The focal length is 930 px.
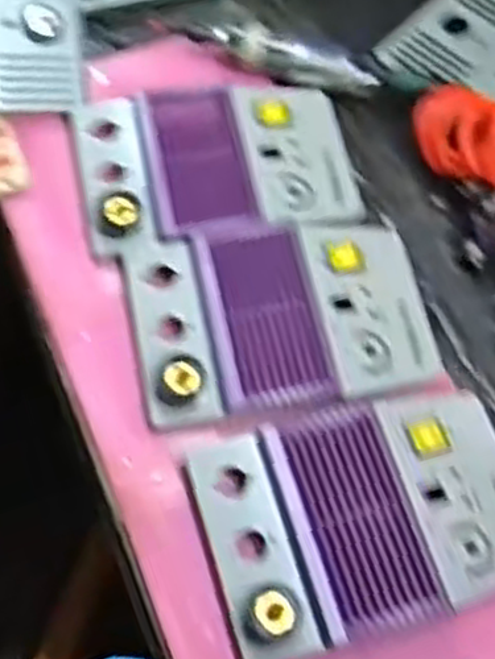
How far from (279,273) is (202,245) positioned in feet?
0.22

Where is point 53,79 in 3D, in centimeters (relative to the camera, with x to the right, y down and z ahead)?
(-17.8, -23.1, 82.9)

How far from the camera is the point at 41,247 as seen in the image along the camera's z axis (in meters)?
0.77

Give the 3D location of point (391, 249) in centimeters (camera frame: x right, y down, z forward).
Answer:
(12.1, -7.0, 81.4)

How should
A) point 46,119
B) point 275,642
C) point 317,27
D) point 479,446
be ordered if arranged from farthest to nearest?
point 317,27
point 46,119
point 479,446
point 275,642

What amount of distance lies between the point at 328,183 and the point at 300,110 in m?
0.09

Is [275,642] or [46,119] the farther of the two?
[46,119]

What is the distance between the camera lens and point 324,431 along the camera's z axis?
0.71 m

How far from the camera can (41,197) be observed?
0.79 meters

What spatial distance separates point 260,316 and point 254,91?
24.2 cm

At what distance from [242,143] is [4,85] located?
226 mm

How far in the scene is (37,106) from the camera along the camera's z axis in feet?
2.69

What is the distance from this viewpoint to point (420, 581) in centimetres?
69.1

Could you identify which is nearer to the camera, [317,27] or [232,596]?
[232,596]

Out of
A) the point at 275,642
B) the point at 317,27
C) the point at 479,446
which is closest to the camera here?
the point at 275,642

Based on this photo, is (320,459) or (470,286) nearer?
(320,459)

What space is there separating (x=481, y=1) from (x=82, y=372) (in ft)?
1.96

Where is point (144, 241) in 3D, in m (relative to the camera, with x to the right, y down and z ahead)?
(-0.086, -0.074, 0.775)

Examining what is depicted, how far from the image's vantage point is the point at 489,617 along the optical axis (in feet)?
2.27

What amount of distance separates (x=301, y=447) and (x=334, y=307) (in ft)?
0.41

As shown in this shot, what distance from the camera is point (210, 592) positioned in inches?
26.71

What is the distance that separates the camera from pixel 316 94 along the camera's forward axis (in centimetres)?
87.5

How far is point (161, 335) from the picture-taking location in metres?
0.75
